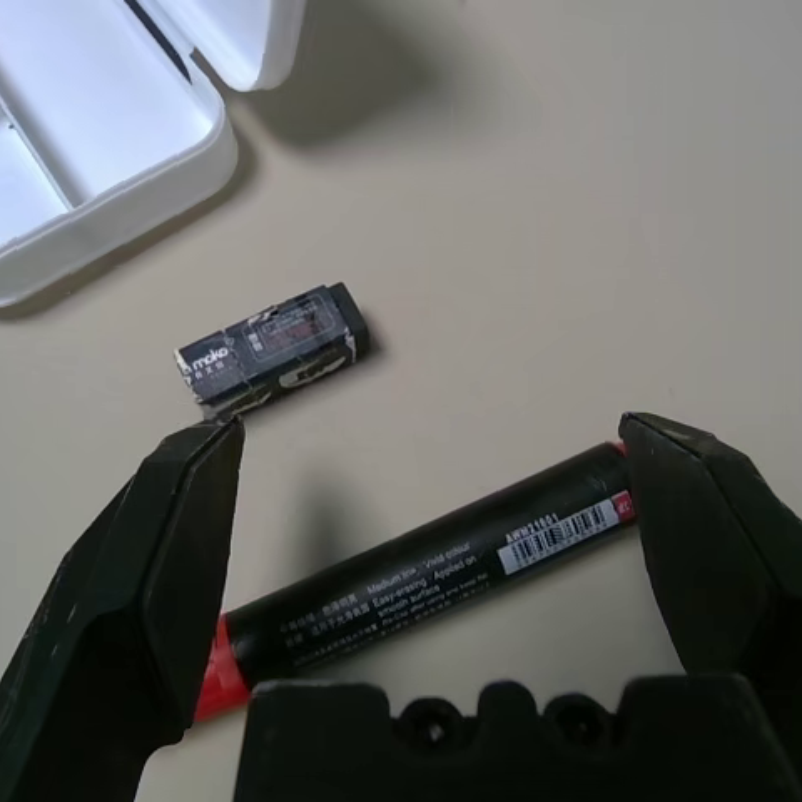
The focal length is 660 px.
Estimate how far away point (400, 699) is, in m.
0.14
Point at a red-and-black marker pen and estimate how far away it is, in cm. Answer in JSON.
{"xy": [537, 522], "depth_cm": 13.6}
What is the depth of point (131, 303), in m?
0.17
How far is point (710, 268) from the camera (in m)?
0.17
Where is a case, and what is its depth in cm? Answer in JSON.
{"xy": [32, 132], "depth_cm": 18.4}
